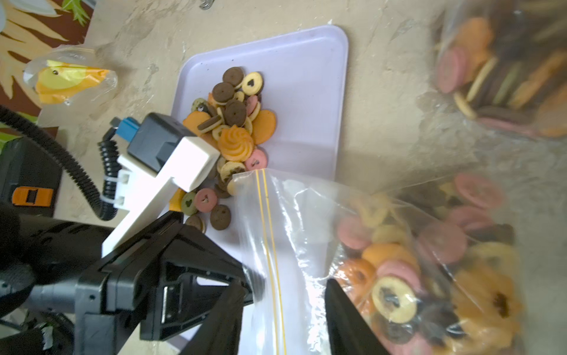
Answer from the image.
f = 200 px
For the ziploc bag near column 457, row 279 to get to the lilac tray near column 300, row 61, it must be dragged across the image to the left.
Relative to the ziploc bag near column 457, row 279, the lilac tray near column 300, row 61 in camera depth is farther.
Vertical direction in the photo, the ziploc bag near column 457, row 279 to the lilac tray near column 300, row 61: up.
